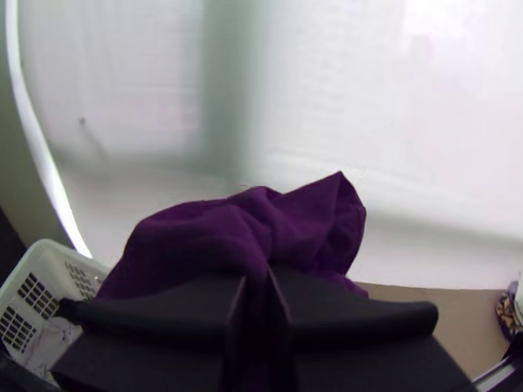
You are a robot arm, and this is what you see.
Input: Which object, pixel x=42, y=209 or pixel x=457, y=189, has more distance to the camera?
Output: Pixel x=42, y=209
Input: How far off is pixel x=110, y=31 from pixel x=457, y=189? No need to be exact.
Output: 733 millimeters
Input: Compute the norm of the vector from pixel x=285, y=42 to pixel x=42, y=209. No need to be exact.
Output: 835 millimeters
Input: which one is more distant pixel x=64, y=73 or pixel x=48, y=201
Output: Pixel x=48, y=201
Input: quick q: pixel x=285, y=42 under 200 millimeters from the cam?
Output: No
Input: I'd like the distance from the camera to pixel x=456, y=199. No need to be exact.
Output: 432 millimeters
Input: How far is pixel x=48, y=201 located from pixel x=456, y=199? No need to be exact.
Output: 1077 millimeters
